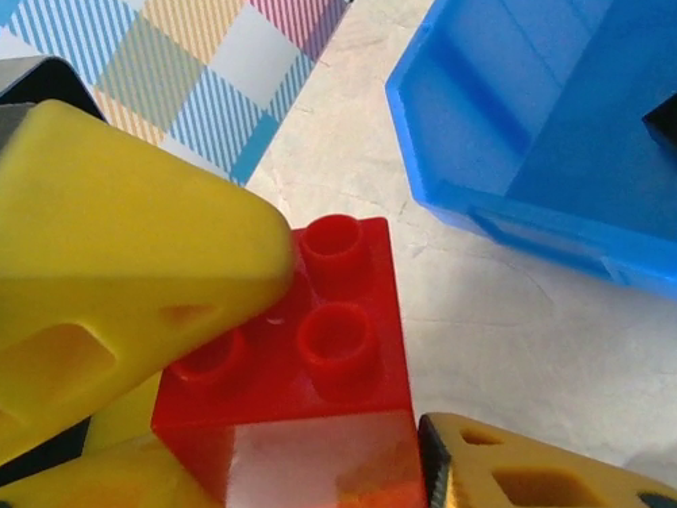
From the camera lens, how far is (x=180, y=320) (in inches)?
2.43

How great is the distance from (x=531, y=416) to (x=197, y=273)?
9.68 inches

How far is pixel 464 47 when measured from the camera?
0.273 meters

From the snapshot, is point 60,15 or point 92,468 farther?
point 60,15

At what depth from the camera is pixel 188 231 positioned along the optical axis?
0.207ft

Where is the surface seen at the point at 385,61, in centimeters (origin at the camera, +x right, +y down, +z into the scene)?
(4.2, -17.4, 47.7)

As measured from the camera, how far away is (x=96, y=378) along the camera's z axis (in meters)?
0.061

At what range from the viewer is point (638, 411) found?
0.236m

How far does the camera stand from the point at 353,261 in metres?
0.076

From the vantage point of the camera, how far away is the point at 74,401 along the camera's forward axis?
0.202 feet

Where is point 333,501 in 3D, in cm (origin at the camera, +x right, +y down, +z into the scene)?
(-0.1, 3.9, 8.4)

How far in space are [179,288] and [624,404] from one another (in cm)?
24.1

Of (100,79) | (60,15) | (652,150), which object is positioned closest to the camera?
(652,150)

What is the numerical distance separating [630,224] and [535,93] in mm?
96

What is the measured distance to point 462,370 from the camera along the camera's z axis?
0.300 m

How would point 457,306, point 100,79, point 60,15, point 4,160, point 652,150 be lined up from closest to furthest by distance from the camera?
point 4,160 → point 652,150 → point 457,306 → point 60,15 → point 100,79

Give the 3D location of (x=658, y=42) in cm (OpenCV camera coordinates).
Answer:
(17.8, -11.8, 29.9)

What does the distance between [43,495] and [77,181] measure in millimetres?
39

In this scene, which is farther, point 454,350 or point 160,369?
point 454,350

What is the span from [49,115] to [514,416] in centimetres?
26.0

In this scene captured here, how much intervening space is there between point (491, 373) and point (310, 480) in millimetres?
229

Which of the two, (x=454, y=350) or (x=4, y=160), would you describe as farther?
(x=454, y=350)

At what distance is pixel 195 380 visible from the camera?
6.7 cm
